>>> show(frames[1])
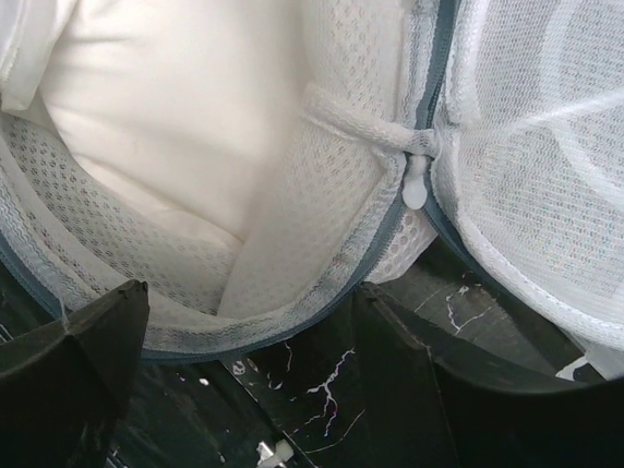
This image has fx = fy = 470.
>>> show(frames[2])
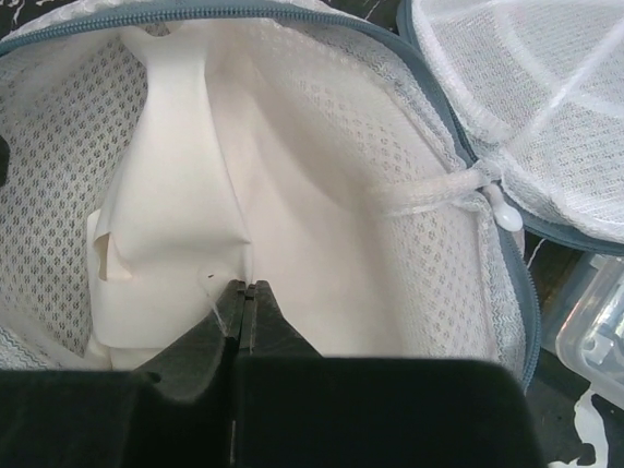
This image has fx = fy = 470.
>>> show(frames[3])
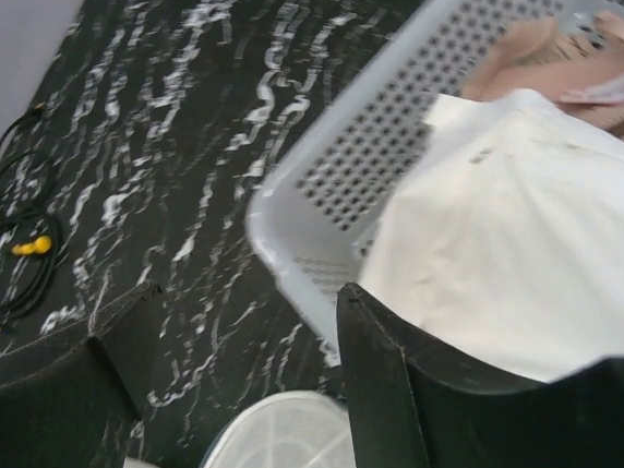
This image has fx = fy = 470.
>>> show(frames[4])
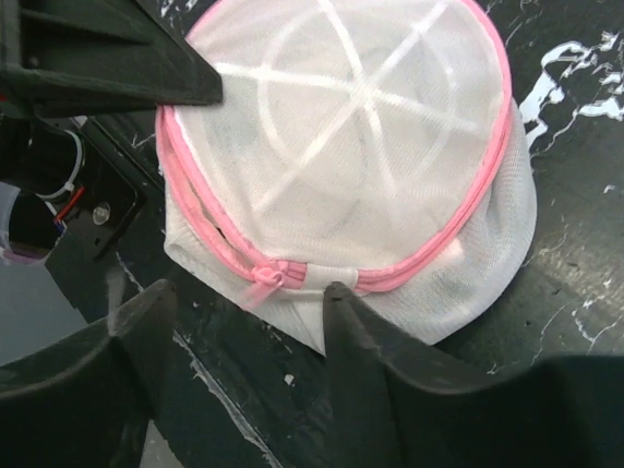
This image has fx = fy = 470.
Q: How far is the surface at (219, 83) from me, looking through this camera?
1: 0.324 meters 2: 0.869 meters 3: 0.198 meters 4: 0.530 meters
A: 3
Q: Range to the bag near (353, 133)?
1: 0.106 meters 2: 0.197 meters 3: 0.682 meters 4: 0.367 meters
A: 2
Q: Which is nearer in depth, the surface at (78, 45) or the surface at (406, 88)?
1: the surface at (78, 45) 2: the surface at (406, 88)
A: 1
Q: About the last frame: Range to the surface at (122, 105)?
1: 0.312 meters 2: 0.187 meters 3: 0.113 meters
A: 2
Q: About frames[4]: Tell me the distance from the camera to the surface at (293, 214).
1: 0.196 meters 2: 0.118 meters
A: 1
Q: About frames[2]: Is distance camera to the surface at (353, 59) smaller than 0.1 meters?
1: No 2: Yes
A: 1
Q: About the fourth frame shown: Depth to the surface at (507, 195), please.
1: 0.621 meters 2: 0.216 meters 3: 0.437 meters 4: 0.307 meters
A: 2
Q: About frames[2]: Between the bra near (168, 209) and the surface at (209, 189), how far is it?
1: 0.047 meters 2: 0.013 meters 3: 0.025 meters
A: 2
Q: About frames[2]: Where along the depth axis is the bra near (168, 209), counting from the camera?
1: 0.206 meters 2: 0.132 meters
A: 2
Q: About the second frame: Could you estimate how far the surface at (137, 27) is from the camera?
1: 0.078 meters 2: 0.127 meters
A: 2
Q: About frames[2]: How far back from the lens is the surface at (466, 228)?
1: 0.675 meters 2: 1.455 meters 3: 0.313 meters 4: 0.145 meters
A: 4
